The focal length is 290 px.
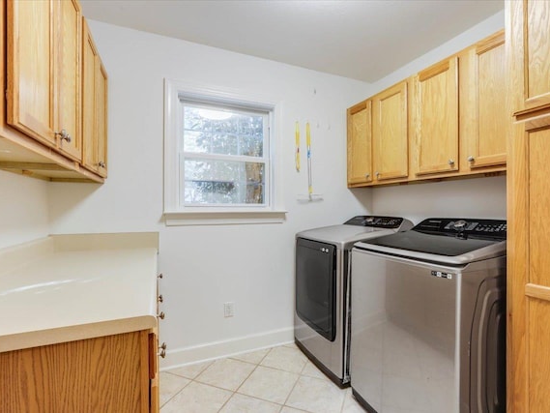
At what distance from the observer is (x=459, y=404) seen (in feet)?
3.89

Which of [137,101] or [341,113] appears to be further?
[341,113]

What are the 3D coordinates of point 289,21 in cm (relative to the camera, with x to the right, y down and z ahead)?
(10, -124, 195)

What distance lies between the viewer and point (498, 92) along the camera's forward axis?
151 cm

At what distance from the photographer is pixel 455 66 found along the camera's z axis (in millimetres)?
1727

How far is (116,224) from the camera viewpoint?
6.72ft

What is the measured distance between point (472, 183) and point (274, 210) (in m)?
1.47

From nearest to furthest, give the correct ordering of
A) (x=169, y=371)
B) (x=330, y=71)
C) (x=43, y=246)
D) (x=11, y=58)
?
(x=11, y=58), (x=43, y=246), (x=169, y=371), (x=330, y=71)

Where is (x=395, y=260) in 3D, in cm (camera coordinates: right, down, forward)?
(62, 28, 147)

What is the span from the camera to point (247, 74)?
2.41 m

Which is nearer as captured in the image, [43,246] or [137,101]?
[43,246]

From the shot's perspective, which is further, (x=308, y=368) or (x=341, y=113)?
(x=341, y=113)

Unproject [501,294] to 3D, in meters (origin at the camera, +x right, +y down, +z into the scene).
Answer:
(1.05, 0.41, 1.32)

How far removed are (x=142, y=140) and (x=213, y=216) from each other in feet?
2.41

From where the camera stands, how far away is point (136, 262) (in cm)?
149

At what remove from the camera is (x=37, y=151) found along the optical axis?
93cm

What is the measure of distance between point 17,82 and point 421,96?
209cm

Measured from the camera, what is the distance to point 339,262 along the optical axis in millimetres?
1913

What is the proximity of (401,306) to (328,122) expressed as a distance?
5.87 ft

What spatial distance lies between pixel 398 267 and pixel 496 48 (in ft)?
4.21

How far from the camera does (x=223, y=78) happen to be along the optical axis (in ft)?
7.68

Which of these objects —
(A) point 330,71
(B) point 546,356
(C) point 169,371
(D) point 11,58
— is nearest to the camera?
(D) point 11,58

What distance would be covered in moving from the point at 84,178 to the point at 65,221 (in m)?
0.33
